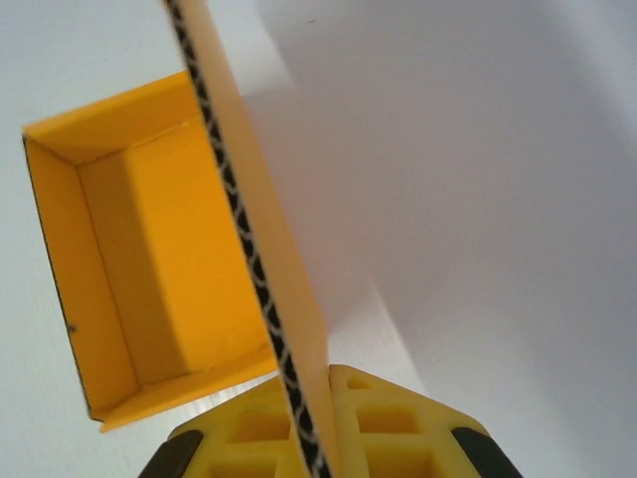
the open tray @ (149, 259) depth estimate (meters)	0.218
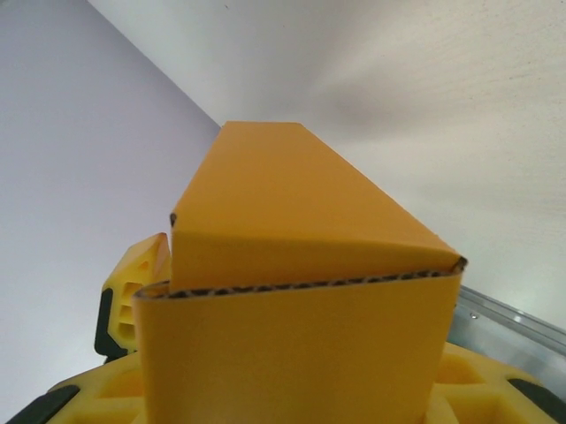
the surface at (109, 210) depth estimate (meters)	0.652
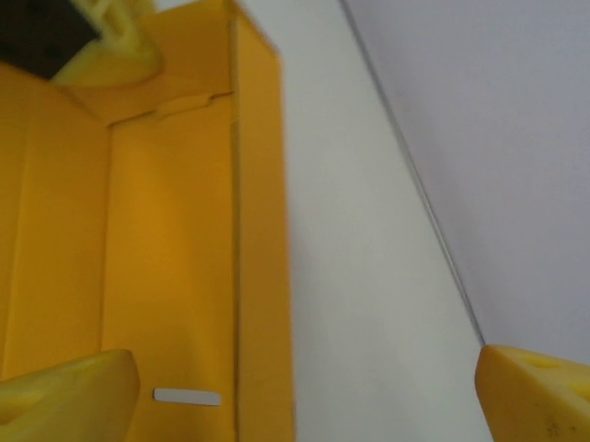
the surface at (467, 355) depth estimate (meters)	0.504
